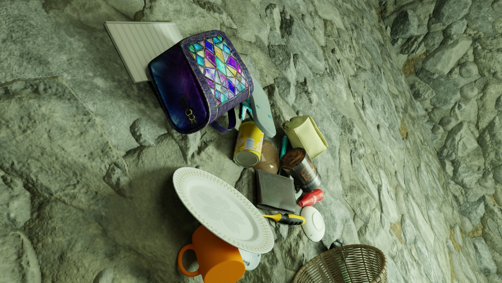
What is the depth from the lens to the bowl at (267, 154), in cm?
97.7
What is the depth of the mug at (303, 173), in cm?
101.2
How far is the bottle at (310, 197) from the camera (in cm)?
104.7
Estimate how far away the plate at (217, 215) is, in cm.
71.7
